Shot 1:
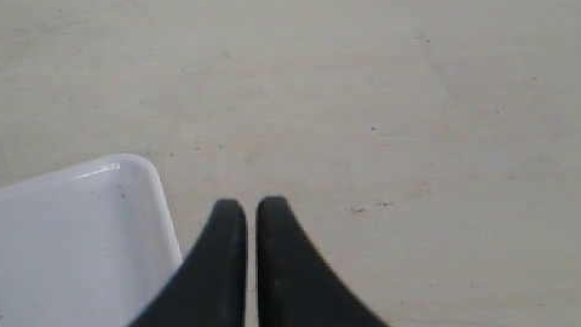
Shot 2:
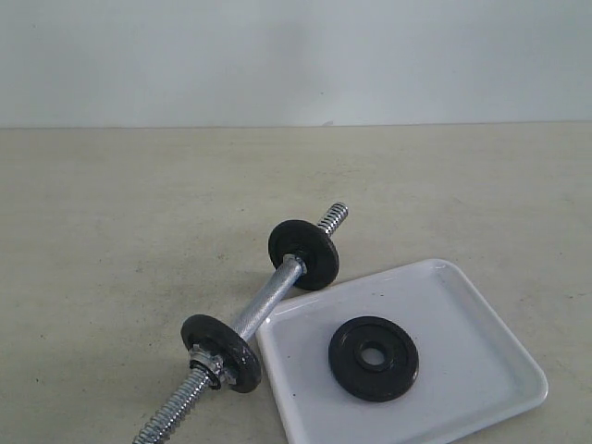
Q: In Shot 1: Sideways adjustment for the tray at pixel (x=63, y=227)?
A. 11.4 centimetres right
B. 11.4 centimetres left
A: B
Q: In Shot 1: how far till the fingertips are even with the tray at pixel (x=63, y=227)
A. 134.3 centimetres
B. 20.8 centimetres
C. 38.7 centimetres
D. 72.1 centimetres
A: B
